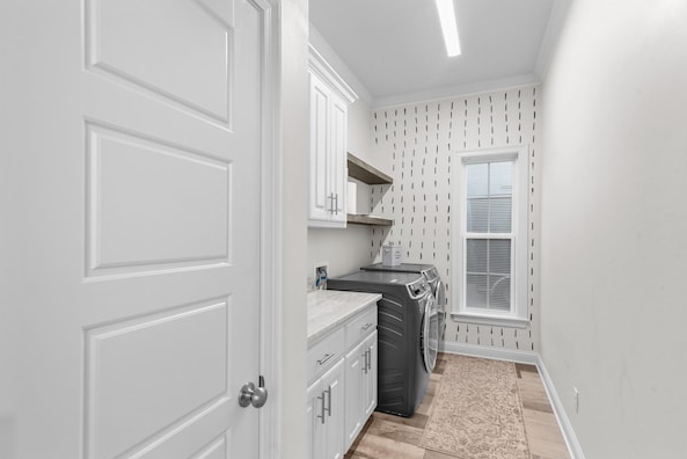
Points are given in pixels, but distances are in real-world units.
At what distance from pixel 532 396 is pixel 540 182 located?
1.91 meters

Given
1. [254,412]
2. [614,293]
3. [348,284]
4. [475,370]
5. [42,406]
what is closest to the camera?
[42,406]

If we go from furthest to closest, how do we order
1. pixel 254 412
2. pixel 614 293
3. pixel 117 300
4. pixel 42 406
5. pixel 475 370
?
pixel 475 370, pixel 614 293, pixel 254 412, pixel 117 300, pixel 42 406

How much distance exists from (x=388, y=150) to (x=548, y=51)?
1.73 metres

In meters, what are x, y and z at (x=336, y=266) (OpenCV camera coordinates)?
(-0.06, 0.33, 3.10)

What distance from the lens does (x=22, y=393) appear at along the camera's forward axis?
1.88ft

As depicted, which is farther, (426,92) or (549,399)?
(426,92)

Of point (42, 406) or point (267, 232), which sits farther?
point (267, 232)

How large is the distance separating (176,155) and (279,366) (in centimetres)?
72

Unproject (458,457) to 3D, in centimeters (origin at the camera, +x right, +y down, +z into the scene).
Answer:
(67, 133, 203)

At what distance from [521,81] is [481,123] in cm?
51

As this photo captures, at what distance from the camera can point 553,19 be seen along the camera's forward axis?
8.04 feet

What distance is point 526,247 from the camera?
3394 millimetres

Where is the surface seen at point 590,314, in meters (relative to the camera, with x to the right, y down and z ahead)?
(1.24, 0.43, 1.72)

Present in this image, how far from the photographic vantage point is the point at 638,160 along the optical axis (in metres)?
1.19

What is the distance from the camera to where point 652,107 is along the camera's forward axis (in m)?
1.10

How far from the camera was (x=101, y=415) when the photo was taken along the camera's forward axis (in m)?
0.69

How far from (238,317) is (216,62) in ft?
2.37

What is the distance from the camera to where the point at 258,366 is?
1118 mm

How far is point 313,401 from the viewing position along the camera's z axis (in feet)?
5.10

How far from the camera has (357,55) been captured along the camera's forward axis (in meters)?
3.03

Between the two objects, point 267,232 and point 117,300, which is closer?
point 117,300

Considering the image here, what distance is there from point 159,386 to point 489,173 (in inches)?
140
